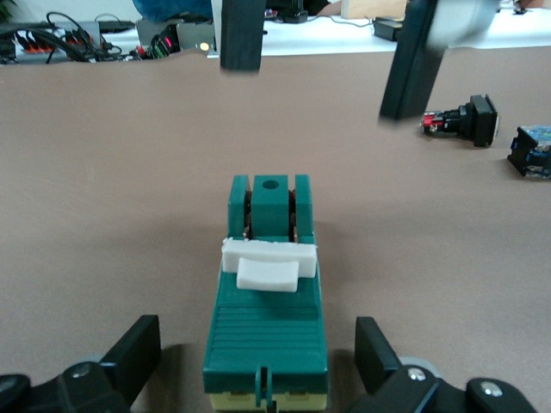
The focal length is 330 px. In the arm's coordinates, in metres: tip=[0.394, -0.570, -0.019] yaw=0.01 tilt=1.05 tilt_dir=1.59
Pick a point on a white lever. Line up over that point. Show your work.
White lever: pixel (268, 274)
Going straight down, the gripper lands at: (257, 336)
Offset right in the image ≈ 0.008 m
Offset up in the image ≈ -0.010 m, ignoring height (the point only appears above the landing spot because of the viewpoint)
Image right, in the arm's axes = (cos(yaw), sin(yaw)) = (cos(0.01), sin(0.01)) = (1.000, 0.010)
Image up, in the arm's axes = (-sin(yaw), cos(yaw)) = (-0.010, 1.000)
Move = offset right * image right + offset up * image up = 0.008 * (1.000, 0.010) + (-0.010) * (-0.010, 1.000) = (0.008, -0.010) m
New position = tip + move = (0.394, -0.570) + (0.008, -0.010) = (0.402, -0.580) m
Distance to move = sqrt(0.008^2 + (-0.010)^2) = 0.013 m
Lined up before moving (within 0.02 m)? 0.013 < 0.02, so yes
